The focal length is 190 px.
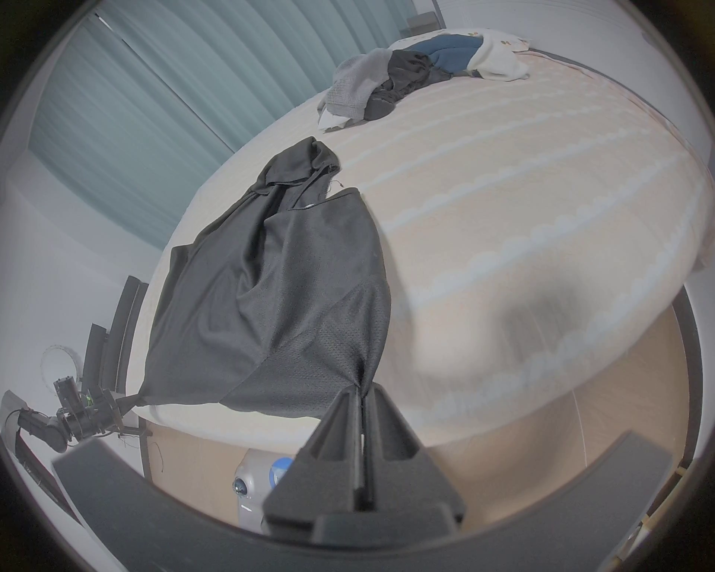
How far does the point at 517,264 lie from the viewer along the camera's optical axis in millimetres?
109

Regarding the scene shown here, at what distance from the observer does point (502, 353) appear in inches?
3.77

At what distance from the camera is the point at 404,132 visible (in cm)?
23.2

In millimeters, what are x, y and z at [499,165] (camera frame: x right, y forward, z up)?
(141, 144, 119)

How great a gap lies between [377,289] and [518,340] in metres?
0.096

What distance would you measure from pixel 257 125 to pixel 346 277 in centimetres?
166.4

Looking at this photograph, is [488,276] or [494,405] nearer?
[494,405]

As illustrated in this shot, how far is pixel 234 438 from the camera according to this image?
152mm

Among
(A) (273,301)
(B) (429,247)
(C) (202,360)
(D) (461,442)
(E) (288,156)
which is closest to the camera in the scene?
(D) (461,442)

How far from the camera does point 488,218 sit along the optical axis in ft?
0.430

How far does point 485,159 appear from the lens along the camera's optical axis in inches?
6.06

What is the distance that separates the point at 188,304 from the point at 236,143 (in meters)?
1.550

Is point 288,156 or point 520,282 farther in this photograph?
point 288,156

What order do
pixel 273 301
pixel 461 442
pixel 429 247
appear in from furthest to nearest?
pixel 273 301 → pixel 429 247 → pixel 461 442

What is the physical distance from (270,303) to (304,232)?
0.253 ft

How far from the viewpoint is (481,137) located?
0.553 ft

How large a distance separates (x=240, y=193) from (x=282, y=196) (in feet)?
0.799

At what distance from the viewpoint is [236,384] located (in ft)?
0.527

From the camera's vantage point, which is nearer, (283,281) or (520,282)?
(520,282)

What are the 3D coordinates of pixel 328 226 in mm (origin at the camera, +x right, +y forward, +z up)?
(-28, 184, 59)

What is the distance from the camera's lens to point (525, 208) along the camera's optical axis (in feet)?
0.390

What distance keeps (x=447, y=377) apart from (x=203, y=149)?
77.00 inches

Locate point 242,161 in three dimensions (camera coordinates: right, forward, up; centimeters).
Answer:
(-46.8, 63.4, 51.0)
